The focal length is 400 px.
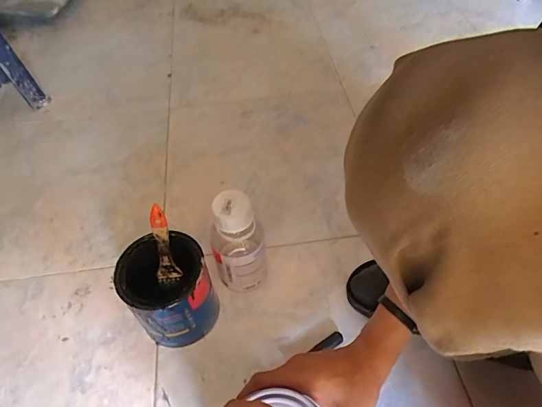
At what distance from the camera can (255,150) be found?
0.80m

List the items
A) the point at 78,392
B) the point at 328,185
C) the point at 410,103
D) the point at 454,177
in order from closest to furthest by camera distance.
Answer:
the point at 454,177 < the point at 410,103 < the point at 78,392 < the point at 328,185

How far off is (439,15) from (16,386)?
3.996ft

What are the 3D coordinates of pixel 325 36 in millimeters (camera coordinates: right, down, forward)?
(141, -430, 1035)

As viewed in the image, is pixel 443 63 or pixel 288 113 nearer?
pixel 443 63

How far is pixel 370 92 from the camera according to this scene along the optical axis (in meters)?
0.89

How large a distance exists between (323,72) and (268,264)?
1.772ft

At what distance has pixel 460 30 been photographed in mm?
1084

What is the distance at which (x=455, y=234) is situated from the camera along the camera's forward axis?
15.0cm

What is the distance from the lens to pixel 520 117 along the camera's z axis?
0.448ft

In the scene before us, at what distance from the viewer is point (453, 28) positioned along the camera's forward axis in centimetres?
108.0

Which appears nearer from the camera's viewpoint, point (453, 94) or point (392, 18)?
point (453, 94)

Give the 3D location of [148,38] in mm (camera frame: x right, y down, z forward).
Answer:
(-324, -438, 1067)

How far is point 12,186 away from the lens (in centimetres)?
74.9

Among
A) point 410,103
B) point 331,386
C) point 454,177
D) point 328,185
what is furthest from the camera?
point 328,185

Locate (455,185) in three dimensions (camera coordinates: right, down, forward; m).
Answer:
(0.066, -0.006, 0.143)

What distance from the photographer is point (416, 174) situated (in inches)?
6.11

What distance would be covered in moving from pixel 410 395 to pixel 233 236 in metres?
0.30

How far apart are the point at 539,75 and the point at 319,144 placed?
65.7 centimetres

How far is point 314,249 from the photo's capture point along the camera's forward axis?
0.66 metres

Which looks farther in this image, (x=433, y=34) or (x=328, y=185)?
(x=433, y=34)

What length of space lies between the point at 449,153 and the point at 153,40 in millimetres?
1074

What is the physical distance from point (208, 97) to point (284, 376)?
65.1 centimetres
